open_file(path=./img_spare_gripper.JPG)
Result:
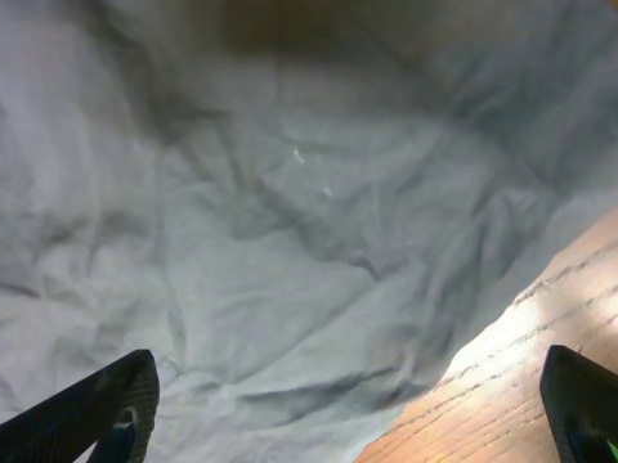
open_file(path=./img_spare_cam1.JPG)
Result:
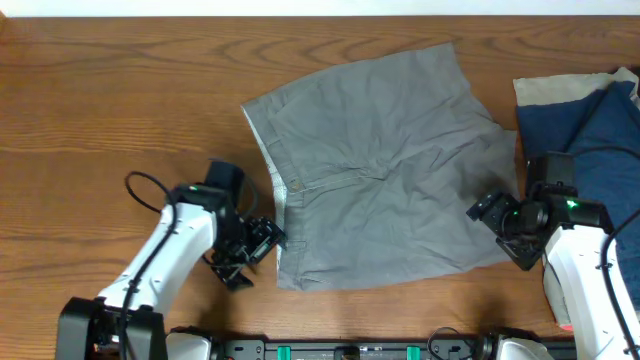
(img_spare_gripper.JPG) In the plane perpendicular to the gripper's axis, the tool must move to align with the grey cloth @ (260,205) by 4 centimeters to the left and 1 centimeter up.
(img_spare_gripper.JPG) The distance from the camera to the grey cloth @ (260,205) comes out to 17 centimeters.
